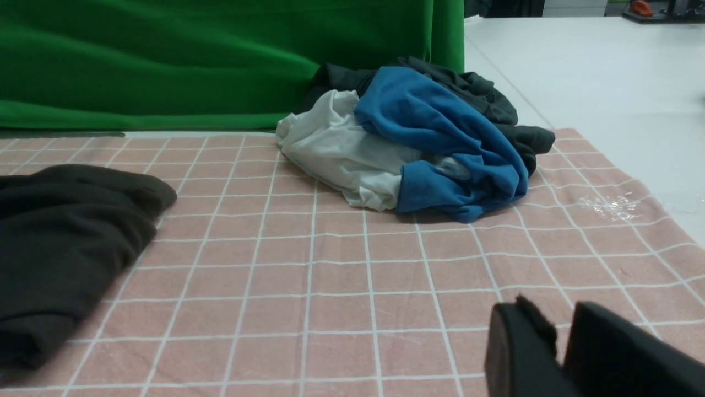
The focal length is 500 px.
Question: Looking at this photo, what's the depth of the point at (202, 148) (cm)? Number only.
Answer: 60.8

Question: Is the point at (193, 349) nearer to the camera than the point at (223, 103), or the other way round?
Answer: point at (193, 349)

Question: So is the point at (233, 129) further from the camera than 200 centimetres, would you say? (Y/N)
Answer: N.

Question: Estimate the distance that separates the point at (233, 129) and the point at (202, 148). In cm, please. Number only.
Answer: 6.3

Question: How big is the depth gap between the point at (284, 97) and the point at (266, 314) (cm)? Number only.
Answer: 28.8

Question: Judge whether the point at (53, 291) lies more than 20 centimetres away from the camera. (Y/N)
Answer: Y.

